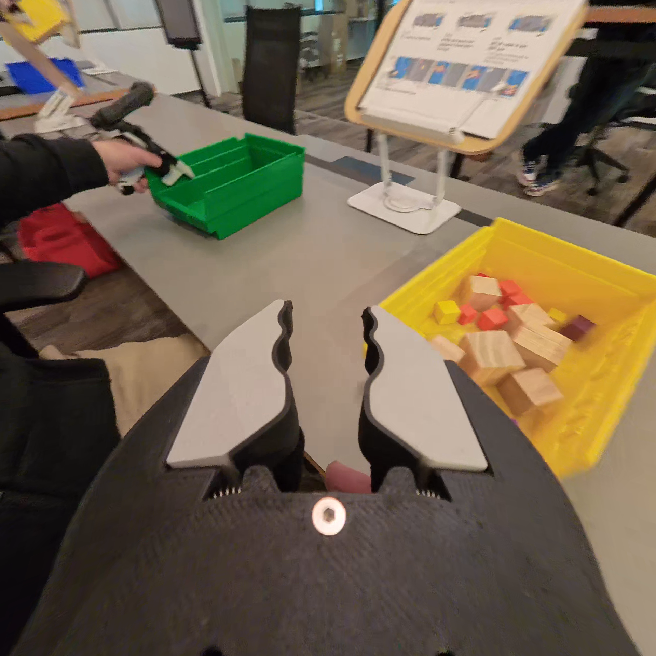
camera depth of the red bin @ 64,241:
1379 mm.
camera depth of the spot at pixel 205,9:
3838 mm.
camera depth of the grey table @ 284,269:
509 mm.
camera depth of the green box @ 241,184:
541 mm.
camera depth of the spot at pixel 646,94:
1797 mm.
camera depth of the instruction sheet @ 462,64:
463 mm.
